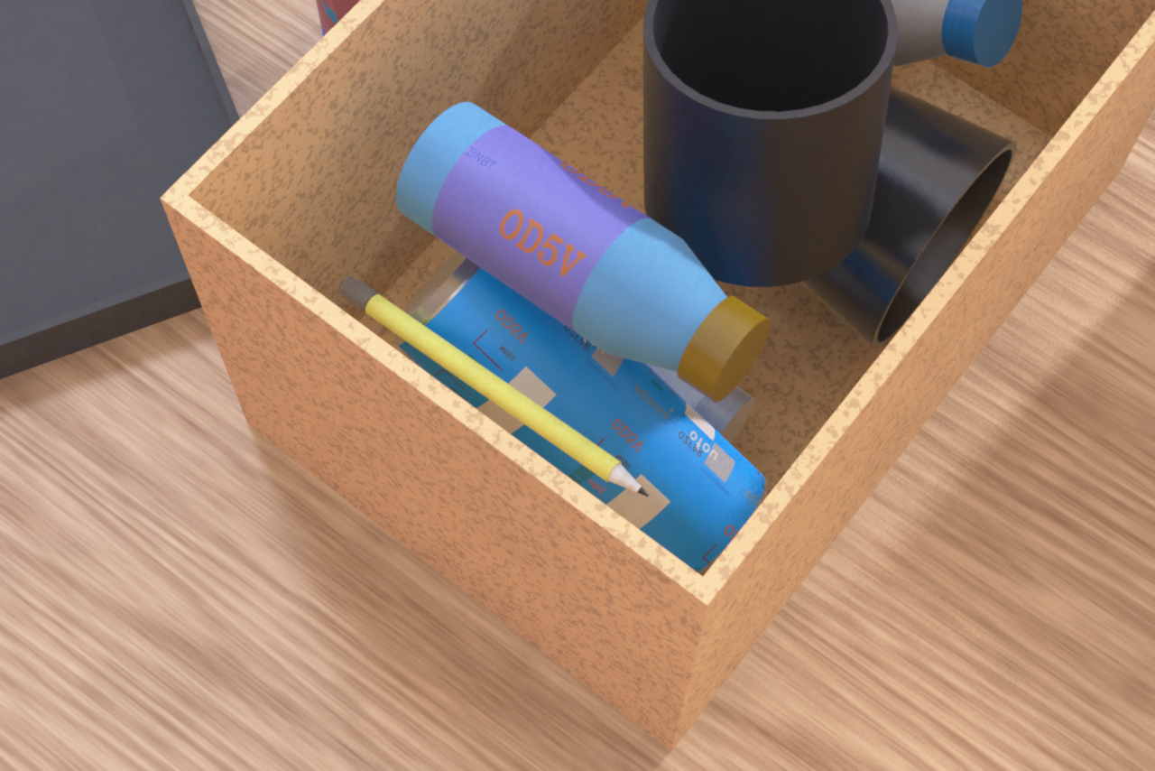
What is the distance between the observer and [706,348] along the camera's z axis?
1.808ft

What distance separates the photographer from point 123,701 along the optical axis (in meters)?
0.658

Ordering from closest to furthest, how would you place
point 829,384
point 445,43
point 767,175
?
point 767,175 < point 445,43 < point 829,384

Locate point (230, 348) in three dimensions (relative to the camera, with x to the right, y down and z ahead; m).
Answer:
(-0.117, -0.013, 0.629)

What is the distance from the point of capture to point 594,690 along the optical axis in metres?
0.659

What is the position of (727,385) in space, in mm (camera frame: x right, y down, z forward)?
(46, 0, 566)

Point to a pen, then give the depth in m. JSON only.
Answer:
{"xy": [488, 384], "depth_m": 0.588}

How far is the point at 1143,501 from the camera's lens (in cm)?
69.3

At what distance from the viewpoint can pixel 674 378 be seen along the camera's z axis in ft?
2.174

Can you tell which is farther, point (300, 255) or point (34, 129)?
point (34, 129)

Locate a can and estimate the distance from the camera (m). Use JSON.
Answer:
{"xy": [596, 405], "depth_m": 0.611}

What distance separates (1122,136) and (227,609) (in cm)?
36.6

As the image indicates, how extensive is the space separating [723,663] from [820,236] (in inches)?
5.68

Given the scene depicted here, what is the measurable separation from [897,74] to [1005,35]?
11.8cm

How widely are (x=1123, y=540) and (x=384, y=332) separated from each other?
0.942ft

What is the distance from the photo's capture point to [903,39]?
2.136 ft

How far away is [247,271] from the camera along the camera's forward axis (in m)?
0.545

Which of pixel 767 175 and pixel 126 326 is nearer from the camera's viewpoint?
pixel 767 175

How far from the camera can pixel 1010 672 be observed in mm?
666
